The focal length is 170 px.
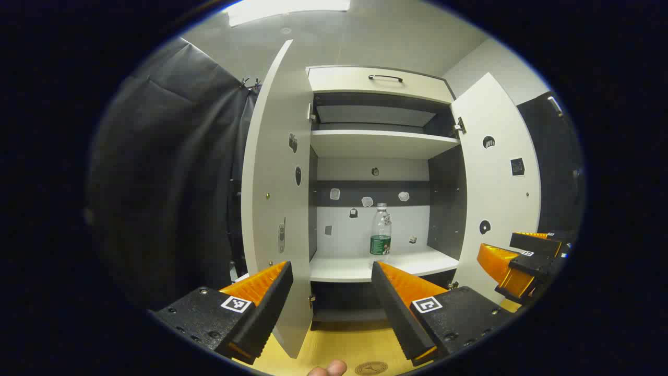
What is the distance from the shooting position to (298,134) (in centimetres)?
29.7

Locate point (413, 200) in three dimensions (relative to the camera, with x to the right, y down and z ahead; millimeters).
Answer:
(340, 47, 651)

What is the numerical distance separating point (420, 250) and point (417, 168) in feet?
1.293

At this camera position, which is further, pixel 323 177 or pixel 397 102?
pixel 323 177

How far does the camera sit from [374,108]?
1.761 ft

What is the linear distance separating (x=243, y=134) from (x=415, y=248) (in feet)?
3.275

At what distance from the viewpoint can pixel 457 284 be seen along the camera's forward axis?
12.65 inches

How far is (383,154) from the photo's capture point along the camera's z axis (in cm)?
61.3

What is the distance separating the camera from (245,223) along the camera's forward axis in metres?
0.132

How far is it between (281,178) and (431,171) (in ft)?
2.150

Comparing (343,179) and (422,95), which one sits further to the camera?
(343,179)

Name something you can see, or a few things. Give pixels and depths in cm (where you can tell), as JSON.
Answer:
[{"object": "round coaster", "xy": [371, 368]}, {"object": "open cabinet", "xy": [376, 78], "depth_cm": 42.1}, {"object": "wooden counter", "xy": [339, 344]}, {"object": "bottle", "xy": [381, 232], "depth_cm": 43.7}]

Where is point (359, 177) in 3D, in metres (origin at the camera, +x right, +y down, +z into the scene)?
(0.106, -0.061, 0.663)

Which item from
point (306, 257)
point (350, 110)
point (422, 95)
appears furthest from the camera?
point (350, 110)

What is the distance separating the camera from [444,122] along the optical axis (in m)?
0.476

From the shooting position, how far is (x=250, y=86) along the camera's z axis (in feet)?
2.449

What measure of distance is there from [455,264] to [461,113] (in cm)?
54.2

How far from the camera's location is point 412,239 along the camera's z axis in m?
0.643
